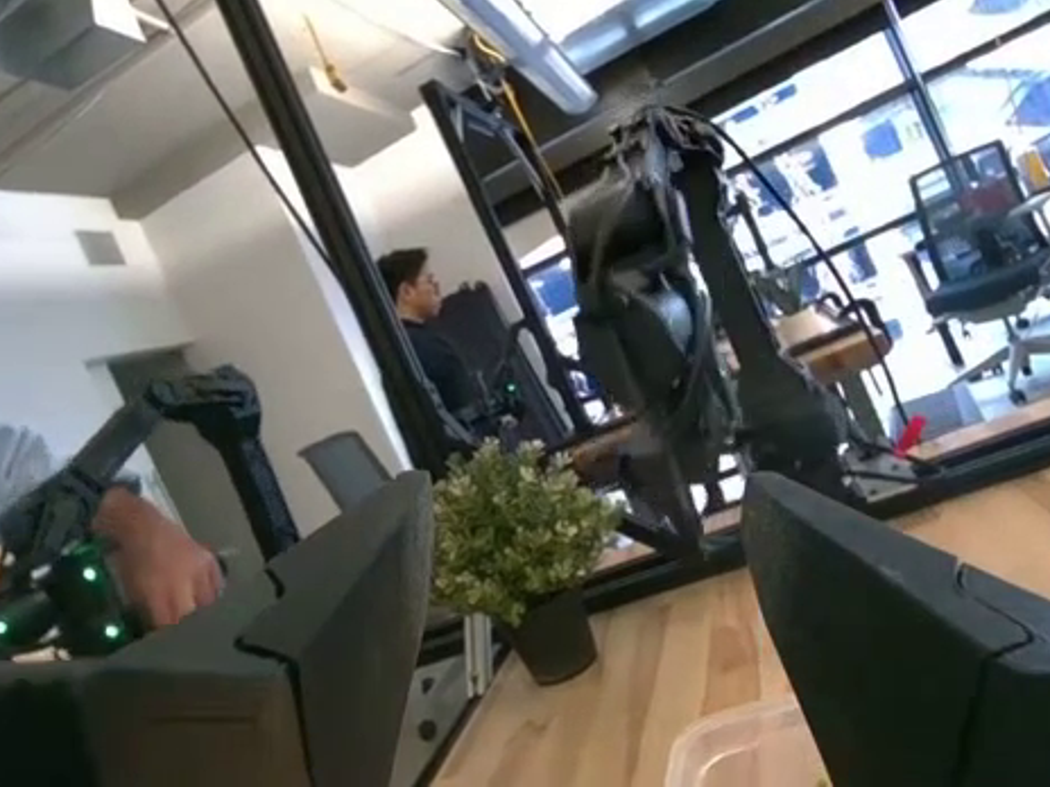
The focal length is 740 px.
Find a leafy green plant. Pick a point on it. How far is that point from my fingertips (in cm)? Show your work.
Where the fingertips would meet: pixel (607, 501), depth: about 10.9 cm
Leafy green plant: pixel (523, 523), depth: about 62.7 cm
Forward = object depth - fingertip depth = 62.7 - 10.9 = 51.8 cm
Right of the fingertips: about -2.1 cm
Down from the fingertips: about 10.7 cm
Straight-line distance = sqrt(forward^2 + right^2 + down^2) = sqrt(51.8^2 + (-2.1)^2 + 10.7^2) = 52.9 cm
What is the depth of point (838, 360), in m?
1.809
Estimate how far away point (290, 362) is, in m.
4.050
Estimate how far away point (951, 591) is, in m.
0.070
